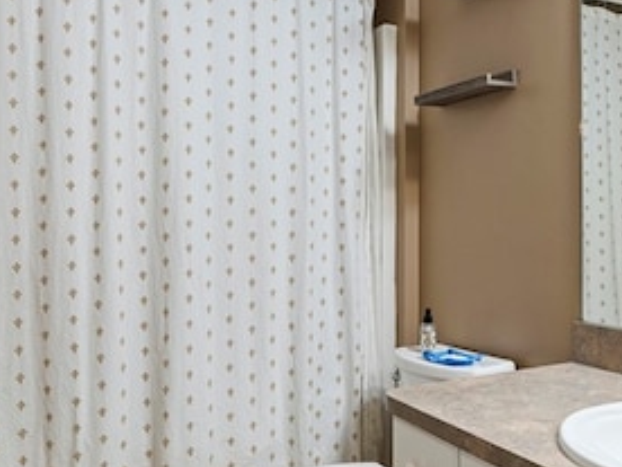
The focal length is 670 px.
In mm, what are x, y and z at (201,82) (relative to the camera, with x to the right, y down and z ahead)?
(-325, -464, 2130)

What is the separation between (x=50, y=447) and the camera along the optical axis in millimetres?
1961

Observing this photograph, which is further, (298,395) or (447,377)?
(298,395)

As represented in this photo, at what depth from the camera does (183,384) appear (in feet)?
6.83

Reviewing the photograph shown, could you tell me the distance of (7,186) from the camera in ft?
6.31

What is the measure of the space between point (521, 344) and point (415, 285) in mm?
582

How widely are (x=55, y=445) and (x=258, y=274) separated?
76 centimetres

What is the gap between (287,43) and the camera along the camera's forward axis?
7.41 feet

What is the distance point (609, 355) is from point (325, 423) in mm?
1063

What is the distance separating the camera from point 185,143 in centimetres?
210

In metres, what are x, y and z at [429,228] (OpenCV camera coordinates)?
(0.43, -0.01, 2.34)

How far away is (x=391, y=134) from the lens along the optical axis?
240 centimetres

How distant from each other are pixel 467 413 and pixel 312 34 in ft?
4.95

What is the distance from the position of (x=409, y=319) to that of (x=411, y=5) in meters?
1.12

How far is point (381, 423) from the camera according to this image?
238 centimetres

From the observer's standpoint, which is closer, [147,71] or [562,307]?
[562,307]

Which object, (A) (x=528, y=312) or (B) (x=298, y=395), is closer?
(A) (x=528, y=312)

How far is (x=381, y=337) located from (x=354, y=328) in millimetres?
135

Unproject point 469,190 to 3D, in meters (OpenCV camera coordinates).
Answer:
(0.52, -0.14, 2.10)

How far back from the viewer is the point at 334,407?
2.30 meters

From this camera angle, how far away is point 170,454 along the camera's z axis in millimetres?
2067
